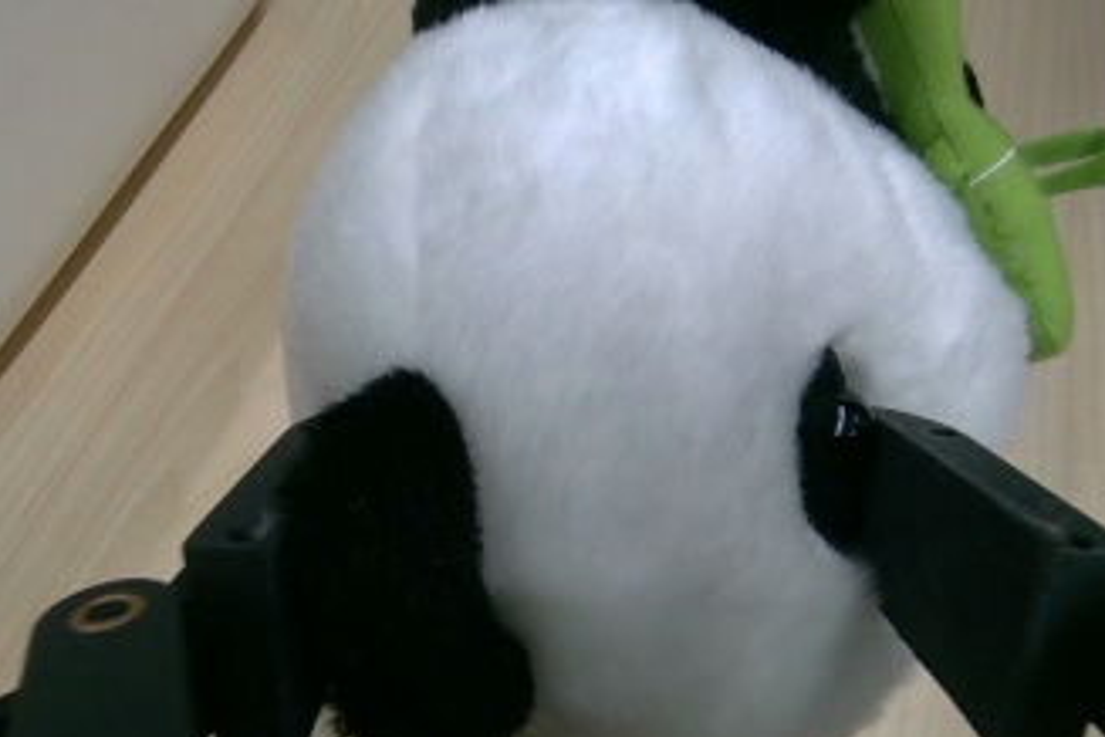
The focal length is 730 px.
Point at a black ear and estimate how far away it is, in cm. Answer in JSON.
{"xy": [417, 654], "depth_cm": 7.3}
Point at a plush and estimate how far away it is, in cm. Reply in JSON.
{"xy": [626, 211], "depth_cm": 7.4}
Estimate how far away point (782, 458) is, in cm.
8.0
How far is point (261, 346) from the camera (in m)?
0.228
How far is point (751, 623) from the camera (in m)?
0.081
